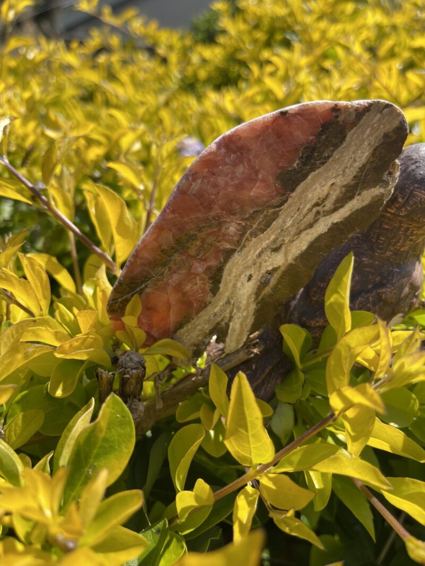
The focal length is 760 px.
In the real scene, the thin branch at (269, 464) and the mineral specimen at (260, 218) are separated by 103 mm, point to point.
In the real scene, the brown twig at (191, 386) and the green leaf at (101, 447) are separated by 83 mm, point to point.
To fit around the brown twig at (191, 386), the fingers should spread 8 mm.
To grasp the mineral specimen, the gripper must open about 69 mm.
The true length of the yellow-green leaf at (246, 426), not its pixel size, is 33 mm.
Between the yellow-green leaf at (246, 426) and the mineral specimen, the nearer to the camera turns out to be the yellow-green leaf.
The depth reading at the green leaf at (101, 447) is 264 mm.
